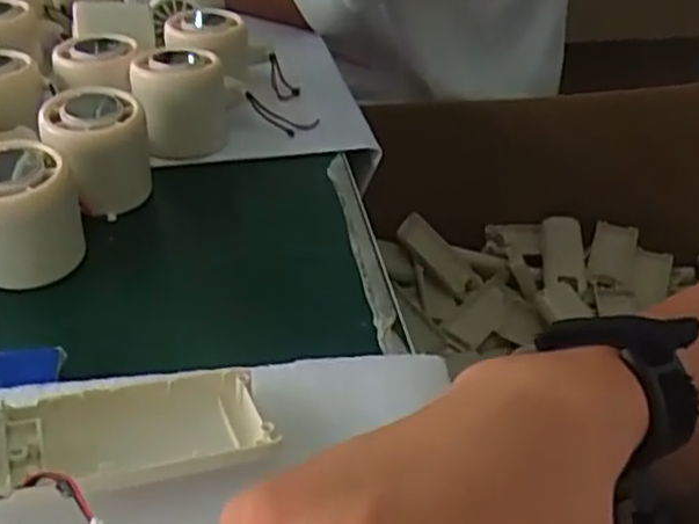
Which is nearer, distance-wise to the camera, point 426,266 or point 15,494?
point 15,494

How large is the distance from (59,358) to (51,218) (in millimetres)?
79

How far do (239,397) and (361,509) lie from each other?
141 millimetres

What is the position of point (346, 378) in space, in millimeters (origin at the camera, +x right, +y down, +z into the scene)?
(-1, 45, 311)

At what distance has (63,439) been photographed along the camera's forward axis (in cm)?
27.0

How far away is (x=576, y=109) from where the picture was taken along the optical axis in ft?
2.56

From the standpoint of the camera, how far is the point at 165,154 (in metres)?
0.50

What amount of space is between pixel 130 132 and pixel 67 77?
0.324 feet

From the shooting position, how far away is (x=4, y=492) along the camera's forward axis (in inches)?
9.13

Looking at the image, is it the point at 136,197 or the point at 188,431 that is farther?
the point at 136,197

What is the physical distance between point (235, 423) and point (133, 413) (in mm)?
36

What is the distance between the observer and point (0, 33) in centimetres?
55.4

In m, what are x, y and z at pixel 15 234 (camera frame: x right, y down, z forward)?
(-0.157, -0.013, 0.374)

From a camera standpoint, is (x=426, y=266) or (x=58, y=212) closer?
(x=58, y=212)

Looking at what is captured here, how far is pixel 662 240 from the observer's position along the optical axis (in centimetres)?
92.1

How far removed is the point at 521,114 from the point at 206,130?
0.38m

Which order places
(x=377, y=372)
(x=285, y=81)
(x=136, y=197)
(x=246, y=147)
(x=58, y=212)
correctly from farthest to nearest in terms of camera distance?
(x=285, y=81), (x=246, y=147), (x=136, y=197), (x=58, y=212), (x=377, y=372)

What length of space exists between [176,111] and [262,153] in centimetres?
6.2

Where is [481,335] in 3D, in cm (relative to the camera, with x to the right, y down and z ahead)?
(12.8, 7.1, 78.0)

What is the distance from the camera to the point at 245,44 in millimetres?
568

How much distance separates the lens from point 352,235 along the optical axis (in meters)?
0.44

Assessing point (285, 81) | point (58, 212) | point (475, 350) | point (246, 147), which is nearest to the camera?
point (58, 212)

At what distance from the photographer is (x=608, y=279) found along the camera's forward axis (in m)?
0.83
